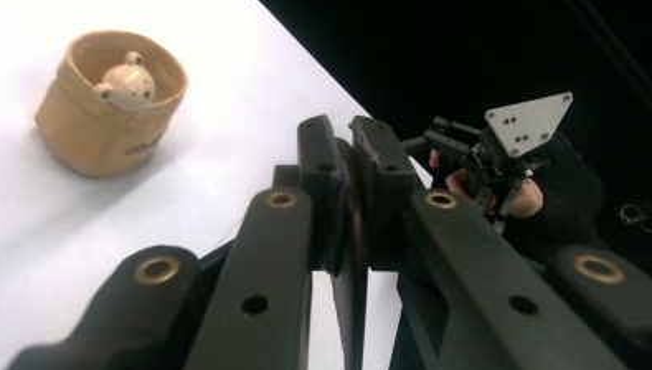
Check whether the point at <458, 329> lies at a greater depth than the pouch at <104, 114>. no
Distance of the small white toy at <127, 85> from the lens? Close to 199 millimeters.
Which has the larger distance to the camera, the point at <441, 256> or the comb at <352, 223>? I'd go with the comb at <352, 223>.
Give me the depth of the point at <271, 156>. 398 millimeters, roughly.
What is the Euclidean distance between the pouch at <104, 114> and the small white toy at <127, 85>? 33 millimeters
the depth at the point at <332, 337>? 323 millimeters, roughly.
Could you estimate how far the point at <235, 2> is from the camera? Maybe 518 millimeters.
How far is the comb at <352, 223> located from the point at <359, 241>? Approximately 5 millimeters.
